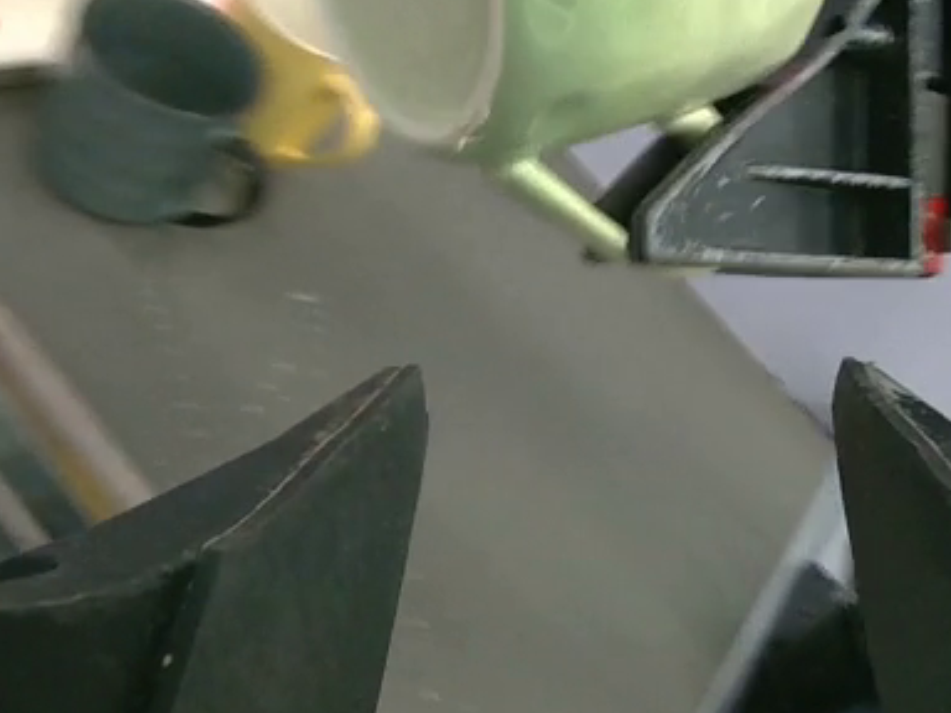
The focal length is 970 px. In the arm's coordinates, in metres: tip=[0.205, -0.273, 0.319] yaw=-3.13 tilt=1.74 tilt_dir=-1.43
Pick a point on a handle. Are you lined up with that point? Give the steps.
Handle: pixel (246, 169)
Going straight down, the gripper lands: below the image
Offset right in the image: about -0.069 m
Offset up in the image: about 0.304 m
Image right, in the arm's axes = (cos(yaw), sin(yaw)) = (cos(-3.13), sin(-3.13)) = (-1.000, -0.012)
Image up, in the arm's axes = (-sin(yaw), cos(yaw)) = (0.012, -1.000)
Move = offset right * image right + offset up * image up = -0.069 * (-1.000, -0.012) + 0.304 * (0.012, -1.000) = (0.073, -0.303) m
New position = tip + move = (0.205, -0.273) + (0.073, -0.303) = (0.278, -0.576) m
Length of the move = sqrt(0.073^2 + (-0.303)^2) = 0.312 m
Lined up (within 0.02 m)? 0.312 >= 0.02, so no
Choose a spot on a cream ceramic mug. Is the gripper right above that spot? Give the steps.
Cream ceramic mug: pixel (313, 115)
Going straight down, the gripper lands: below the image
Offset right in the image: about -0.054 m
Offset up in the image: about 0.361 m
Image right, in the arm's axes = (cos(yaw), sin(yaw)) = (cos(-3.13), sin(-3.13)) = (-1.000, -0.012)
Image up, in the arm's axes = (-sin(yaw), cos(yaw)) = (0.012, -1.000)
Move = offset right * image right + offset up * image up = -0.054 * (-1.000, -0.012) + 0.361 * (0.012, -1.000) = (0.058, -0.360) m
New position = tip + move = (0.205, -0.273) + (0.058, -0.360) = (0.263, -0.633) m
Length of the move = sqrt(0.058^2 + (-0.360)^2) = 0.365 m
Lined up (within 0.02 m)? 0.365 >= 0.02, so no
